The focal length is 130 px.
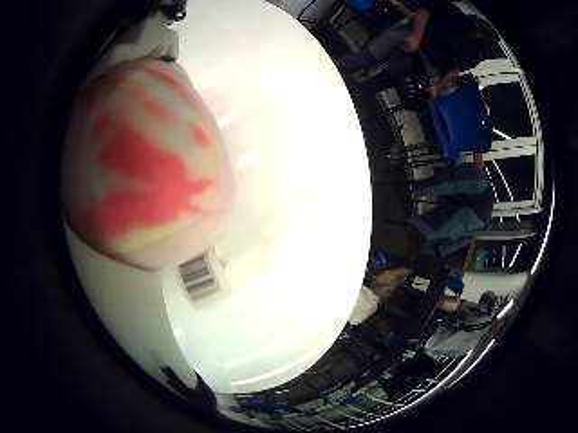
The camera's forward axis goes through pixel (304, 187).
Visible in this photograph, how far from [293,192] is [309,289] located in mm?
110

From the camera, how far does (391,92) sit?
5.096ft

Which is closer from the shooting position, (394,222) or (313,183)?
(313,183)

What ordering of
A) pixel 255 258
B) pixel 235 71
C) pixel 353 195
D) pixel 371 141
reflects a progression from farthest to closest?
pixel 371 141 → pixel 353 195 → pixel 255 258 → pixel 235 71

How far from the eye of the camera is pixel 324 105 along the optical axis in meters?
0.15

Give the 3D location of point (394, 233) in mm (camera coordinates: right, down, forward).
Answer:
(1128, 640, 1465)

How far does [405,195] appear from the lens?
163.3 cm

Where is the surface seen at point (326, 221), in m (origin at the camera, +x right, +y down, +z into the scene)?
(0.021, 0.039, 0.138)

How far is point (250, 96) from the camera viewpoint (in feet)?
0.34

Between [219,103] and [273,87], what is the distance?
5.9cm

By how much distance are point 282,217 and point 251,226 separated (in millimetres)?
28

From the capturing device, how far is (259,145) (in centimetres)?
11.0

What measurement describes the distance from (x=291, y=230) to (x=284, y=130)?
93mm

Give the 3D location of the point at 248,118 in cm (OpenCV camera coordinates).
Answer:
(-5.0, -5.7, 10.4)

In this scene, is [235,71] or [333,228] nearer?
[235,71]

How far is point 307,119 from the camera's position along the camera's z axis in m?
0.14

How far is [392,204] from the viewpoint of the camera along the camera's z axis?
1469mm

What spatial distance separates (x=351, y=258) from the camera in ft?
0.50

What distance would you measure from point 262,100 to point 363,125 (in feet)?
4.88

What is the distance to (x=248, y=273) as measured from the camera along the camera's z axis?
0.323ft

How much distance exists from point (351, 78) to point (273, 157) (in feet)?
6.05

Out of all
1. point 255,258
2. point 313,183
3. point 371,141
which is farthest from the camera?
point 371,141

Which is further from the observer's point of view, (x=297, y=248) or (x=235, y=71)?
(x=297, y=248)
